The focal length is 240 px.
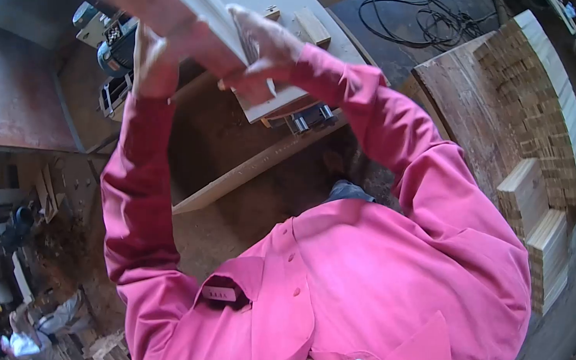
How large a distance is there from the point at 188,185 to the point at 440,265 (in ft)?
5.47

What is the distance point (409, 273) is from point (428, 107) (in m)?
0.85

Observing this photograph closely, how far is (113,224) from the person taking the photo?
10.09 inches

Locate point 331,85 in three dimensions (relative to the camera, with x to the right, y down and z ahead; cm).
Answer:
(6.2, -13.5, 31.8)

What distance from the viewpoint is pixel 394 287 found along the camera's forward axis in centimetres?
20.3

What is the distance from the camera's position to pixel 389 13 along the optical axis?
4.720ft

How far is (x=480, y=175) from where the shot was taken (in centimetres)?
71.0

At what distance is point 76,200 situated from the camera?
1670mm

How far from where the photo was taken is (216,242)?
5.283 ft

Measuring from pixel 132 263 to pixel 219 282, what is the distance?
0.13m

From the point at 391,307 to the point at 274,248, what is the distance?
0.25 meters

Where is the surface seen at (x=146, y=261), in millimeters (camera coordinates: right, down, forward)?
(-200, 115, 279)

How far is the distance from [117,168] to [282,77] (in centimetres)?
25.9

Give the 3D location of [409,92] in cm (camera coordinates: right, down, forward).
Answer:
(54.1, -38.8, 90.6)

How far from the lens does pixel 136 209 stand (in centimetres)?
26.1

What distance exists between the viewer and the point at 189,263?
1.63 m

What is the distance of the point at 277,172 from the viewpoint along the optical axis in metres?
1.50

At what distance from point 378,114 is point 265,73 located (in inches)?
6.71
